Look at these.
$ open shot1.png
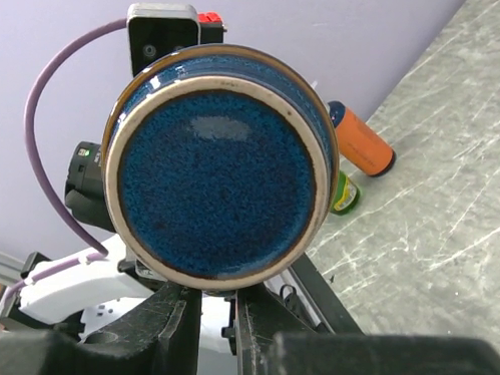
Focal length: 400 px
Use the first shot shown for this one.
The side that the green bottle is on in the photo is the right.
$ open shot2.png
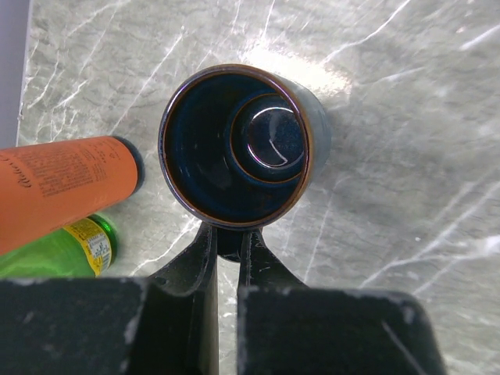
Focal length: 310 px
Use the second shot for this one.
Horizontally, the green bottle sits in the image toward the left.
